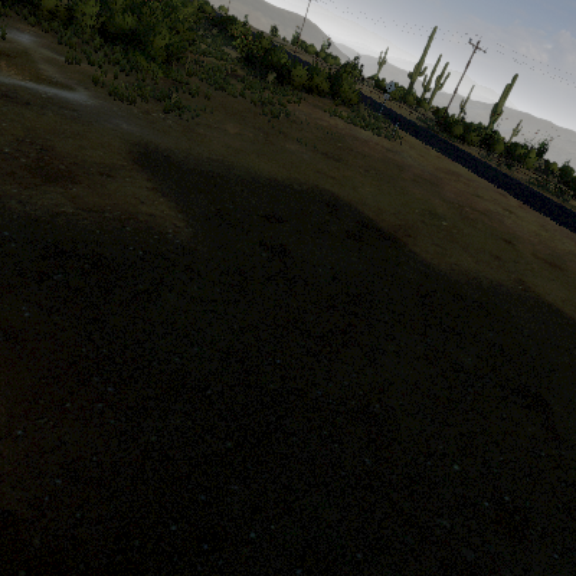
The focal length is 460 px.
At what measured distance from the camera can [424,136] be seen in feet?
118

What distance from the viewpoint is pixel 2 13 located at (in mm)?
20107

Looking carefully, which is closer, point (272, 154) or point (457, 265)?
point (457, 265)

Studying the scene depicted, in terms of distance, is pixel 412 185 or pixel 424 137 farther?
pixel 424 137

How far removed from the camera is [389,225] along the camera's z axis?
40.6 ft

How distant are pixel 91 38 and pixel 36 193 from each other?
681 inches

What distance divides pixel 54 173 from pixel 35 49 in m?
10.7

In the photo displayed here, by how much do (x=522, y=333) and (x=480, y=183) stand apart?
18.2 m

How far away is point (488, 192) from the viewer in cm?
2312

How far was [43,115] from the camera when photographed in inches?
414

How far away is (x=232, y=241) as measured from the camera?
26.5ft

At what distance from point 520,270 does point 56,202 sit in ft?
37.5

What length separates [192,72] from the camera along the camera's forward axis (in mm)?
23744

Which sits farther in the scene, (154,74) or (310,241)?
(154,74)

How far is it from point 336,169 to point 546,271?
24.9 ft

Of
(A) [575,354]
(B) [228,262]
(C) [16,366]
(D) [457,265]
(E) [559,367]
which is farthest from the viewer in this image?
(D) [457,265]

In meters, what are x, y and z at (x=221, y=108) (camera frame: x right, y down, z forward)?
(-2.34, -6.58, 18.48)

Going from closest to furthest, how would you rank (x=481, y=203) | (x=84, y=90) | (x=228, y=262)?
(x=228, y=262) < (x=84, y=90) < (x=481, y=203)

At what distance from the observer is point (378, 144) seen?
23923mm

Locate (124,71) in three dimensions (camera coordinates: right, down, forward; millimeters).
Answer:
(-5683, -7645, 18325)

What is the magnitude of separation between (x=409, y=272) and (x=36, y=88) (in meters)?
9.83

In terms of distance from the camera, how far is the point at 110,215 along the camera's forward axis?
742 cm

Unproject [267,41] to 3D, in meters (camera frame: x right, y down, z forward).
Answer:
(-1.38, -20.66, 42.13)
